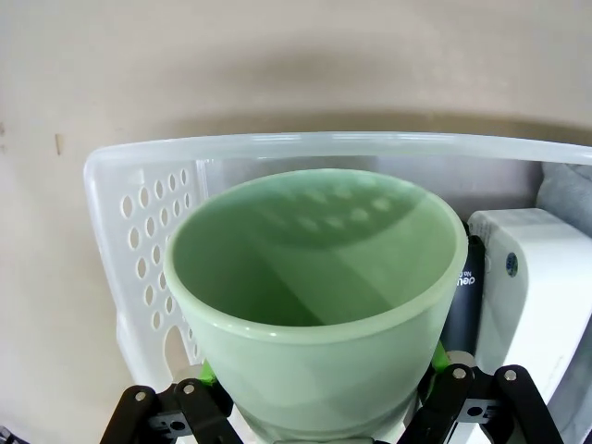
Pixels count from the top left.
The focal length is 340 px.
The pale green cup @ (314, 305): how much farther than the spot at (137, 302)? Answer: ~24 mm
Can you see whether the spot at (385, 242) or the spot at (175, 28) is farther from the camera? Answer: The spot at (175, 28)
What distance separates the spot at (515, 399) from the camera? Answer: ~75 mm
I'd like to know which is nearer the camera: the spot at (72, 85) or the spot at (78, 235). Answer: The spot at (72, 85)
